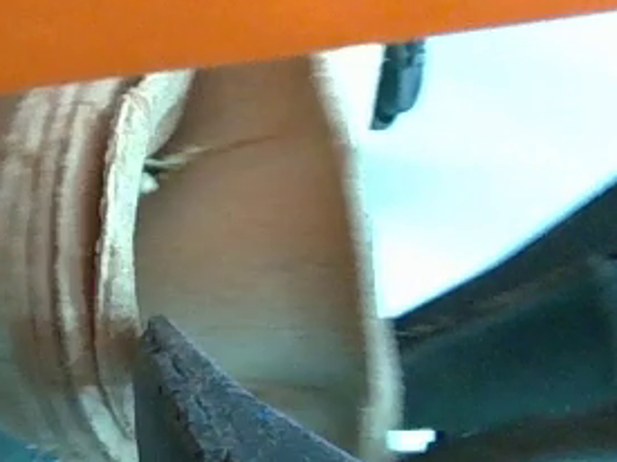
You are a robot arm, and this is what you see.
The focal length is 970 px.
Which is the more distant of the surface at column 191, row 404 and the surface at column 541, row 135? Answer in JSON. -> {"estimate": "surface at column 541, row 135"}
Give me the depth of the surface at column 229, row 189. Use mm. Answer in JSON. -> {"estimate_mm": 153}
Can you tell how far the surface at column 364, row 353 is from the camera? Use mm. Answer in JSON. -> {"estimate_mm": 160}
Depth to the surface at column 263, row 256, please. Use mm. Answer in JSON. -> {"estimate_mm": 152}
